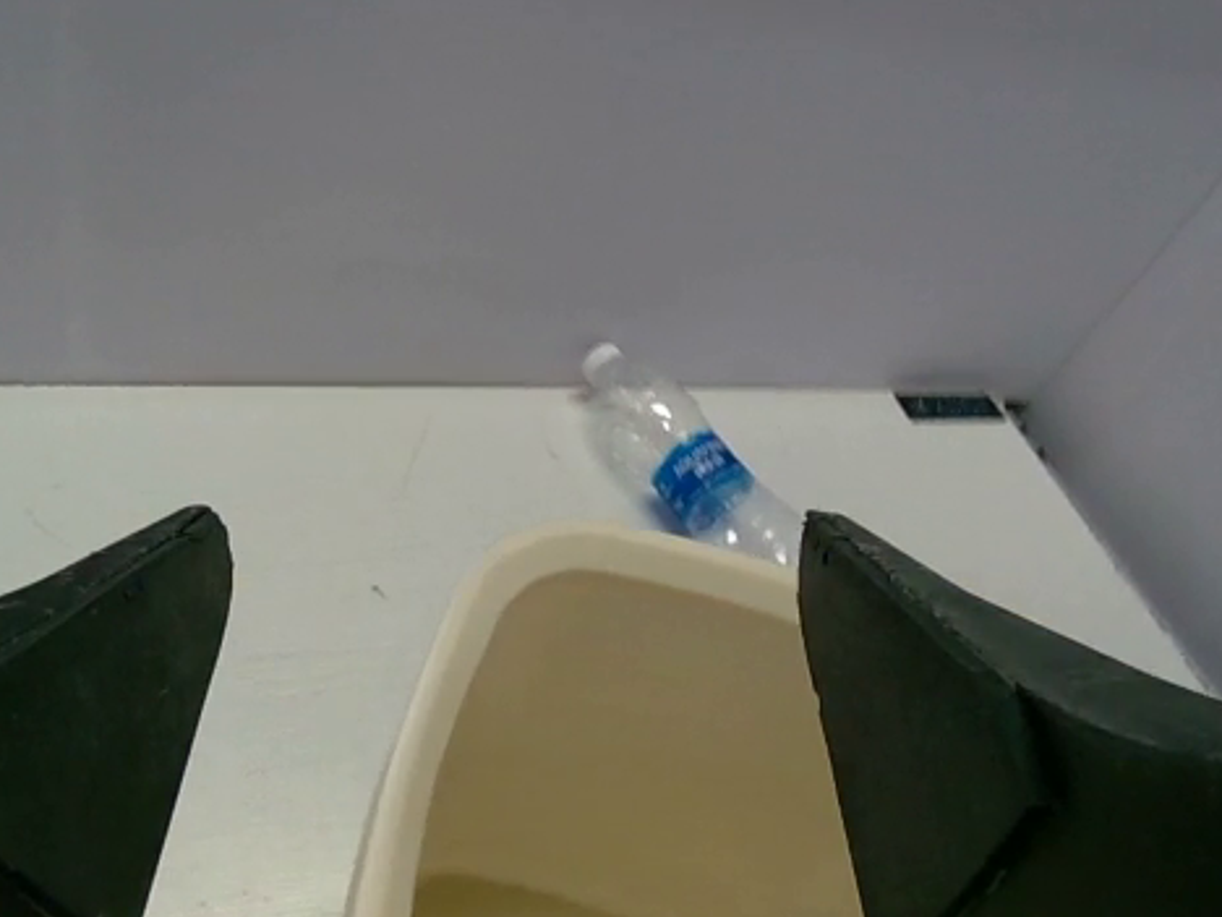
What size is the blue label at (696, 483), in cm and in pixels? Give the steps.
Physical size ≈ 5.5 cm
Edges: (669, 508), (731, 453)
Size in pixels = sqrt((731 - 669)^2 + (508 - 453)^2) = 83 px
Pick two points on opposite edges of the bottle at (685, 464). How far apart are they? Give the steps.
Physical size ≈ 5.8 cm
Edges: (654, 496), (715, 435)
Size in pixels = sqrt((715 - 654)^2 + (496 - 435)^2) = 86 px
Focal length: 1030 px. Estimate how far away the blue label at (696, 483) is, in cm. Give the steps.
Distance from the camera = focal length * physical size / size in pixels = 1030 * 5.5 / 83 = 68.3 cm
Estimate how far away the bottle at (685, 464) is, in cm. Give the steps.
Distance from the camera = focal length * physical size / size in pixels = 1030 * 5.8 / 86 = 69.5 cm
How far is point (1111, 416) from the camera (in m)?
0.890
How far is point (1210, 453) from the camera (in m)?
0.805
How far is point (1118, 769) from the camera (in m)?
0.065
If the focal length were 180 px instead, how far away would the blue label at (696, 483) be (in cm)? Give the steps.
Distance from the camera = focal length * physical size / size in pixels = 180 * 5.5 / 83 = 11.9 cm
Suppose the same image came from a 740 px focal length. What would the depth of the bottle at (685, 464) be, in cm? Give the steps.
Distance from the camera = focal length * physical size / size in pixels = 740 * 5.8 / 86 = 49.9 cm
